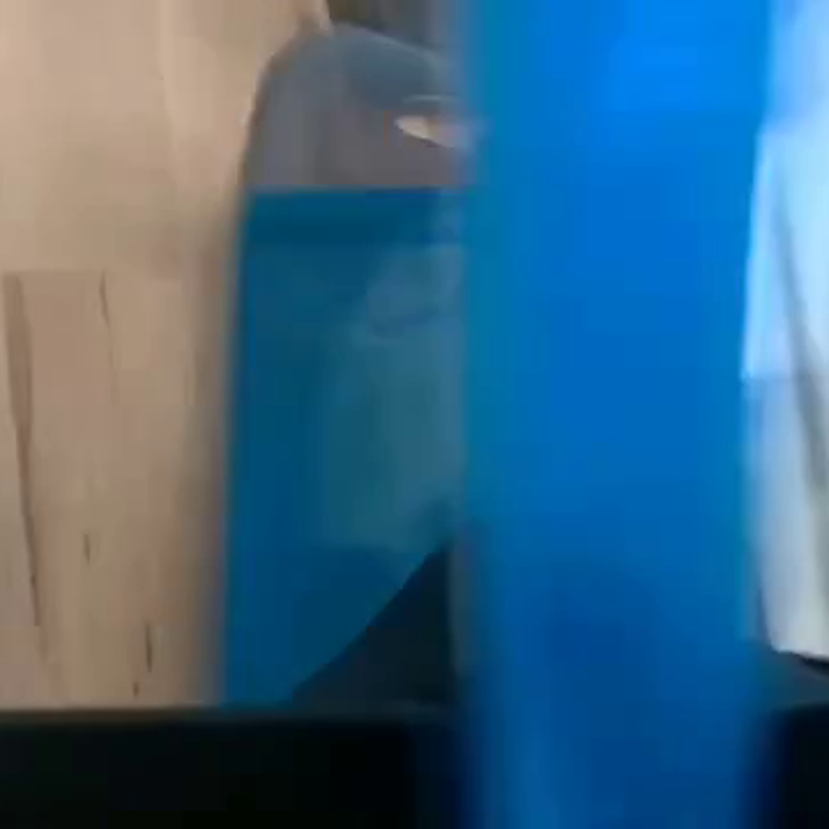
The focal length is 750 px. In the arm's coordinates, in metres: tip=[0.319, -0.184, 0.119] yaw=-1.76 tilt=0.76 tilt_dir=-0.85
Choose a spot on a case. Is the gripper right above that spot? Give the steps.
Case: pixel (611, 394)
Going straight down, the gripper lands at: (269, 559)
Offset right in the picture ~ -0.020 m (as if seen from straight overhead; perspective puts the point's pixel right of the landing spot)
Offset up in the picture ~ 0.010 m
Picture right, in the arm's axes = (cos(yaw), sin(yaw)) = (cos(-1.76), sin(-1.76)) = (-0.188, -0.982)
Picture up, in the arm's axes = (-sin(yaw), cos(yaw)) = (0.982, -0.188)
Move = offset right * picture right + offset up * picture up = -0.020 * (-0.188, -0.982) + 0.010 * (0.982, -0.188) = (0.014, 0.018) m
Target = tip + move = (0.319, -0.184) + (0.014, 0.018) = (0.333, -0.166) m
Length of the move = sqrt(0.014**2 + 0.018**2) = 0.023 m
Lined up (within 0.02 m)? 0.023 >= 0.02, so no
